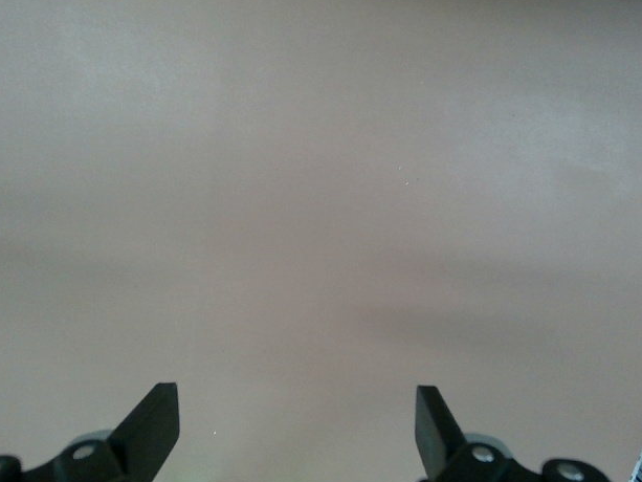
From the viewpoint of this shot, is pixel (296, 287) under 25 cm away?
nope

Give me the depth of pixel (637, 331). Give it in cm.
60.5 cm

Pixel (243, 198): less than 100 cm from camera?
yep

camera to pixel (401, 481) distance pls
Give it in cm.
65.3 cm

